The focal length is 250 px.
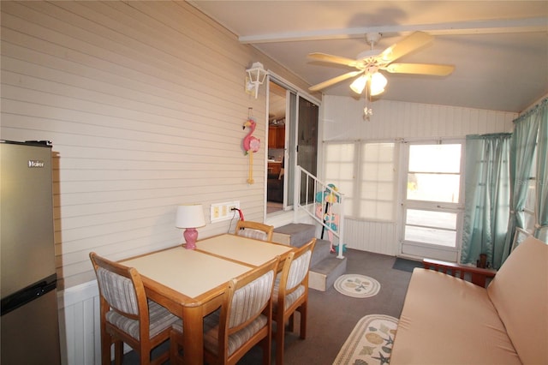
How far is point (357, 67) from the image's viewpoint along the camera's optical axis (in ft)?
6.88

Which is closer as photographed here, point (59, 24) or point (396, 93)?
point (59, 24)

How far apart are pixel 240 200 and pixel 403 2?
7.69ft

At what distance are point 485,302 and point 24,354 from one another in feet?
9.48

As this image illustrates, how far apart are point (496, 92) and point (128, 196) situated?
408 centimetres

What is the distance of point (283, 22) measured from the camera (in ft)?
7.70

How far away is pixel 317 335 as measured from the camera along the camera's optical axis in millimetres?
2246

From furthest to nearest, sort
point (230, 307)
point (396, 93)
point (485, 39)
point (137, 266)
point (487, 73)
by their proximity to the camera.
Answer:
point (396, 93) → point (487, 73) → point (485, 39) → point (137, 266) → point (230, 307)

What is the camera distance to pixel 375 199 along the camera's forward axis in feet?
15.2

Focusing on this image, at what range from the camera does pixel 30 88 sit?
4.59 feet

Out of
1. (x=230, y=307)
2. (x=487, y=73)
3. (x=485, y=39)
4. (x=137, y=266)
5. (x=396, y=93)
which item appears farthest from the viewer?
(x=396, y=93)

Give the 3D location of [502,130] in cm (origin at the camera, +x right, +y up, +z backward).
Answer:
(333, 76, -362)

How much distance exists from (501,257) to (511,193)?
956mm

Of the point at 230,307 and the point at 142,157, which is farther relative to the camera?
the point at 142,157

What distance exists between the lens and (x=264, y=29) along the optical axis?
2.57m

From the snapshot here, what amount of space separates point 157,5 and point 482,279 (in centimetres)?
372

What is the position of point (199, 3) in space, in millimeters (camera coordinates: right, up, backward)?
(-671, 1618, -2250)

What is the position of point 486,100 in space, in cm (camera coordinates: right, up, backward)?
(283, 109, -331)

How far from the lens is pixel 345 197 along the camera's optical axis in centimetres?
493

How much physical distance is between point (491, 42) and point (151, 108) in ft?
9.25

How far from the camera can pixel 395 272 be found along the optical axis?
12.2ft

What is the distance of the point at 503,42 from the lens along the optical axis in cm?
201

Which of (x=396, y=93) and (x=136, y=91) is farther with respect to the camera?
(x=396, y=93)
